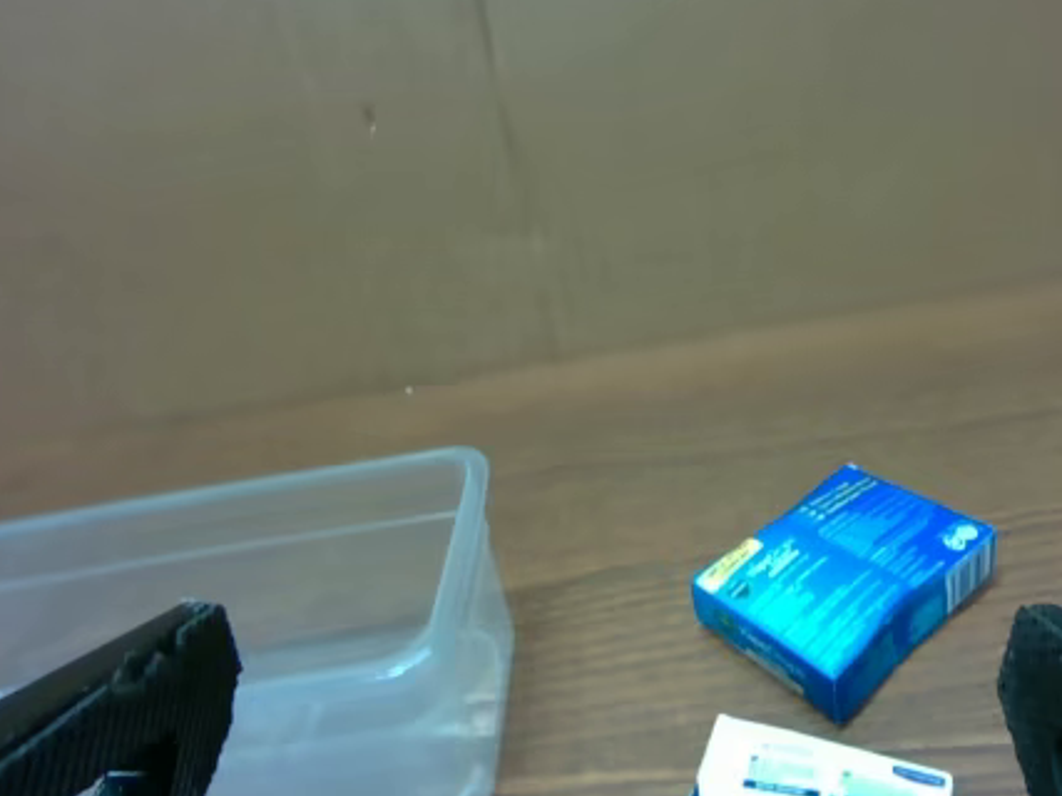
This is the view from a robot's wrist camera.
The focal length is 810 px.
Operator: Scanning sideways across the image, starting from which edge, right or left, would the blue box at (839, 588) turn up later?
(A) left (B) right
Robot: (A) left
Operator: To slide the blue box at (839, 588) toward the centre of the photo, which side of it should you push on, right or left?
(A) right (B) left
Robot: (A) right
